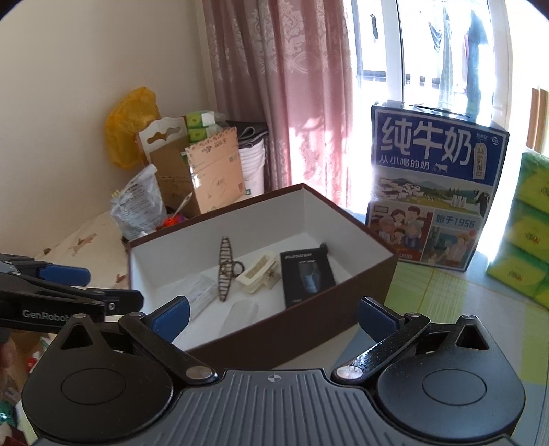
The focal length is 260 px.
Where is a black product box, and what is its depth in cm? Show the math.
Location: (307, 274)
Edge pixels: (282, 280), (331, 270)
Size in the image = sqrt((331 - 282)**2 + (280 - 270)**2) = 50 px
True size ~ 7.7 cm
Distance from the camera = focal length * true size / size in the image = 260 * 7.7 / 50 = 40.0 cm
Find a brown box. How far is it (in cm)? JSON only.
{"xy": [294, 217], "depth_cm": 50.7}
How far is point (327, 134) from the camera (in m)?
1.410
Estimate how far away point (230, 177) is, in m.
1.342
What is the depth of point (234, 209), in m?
0.450
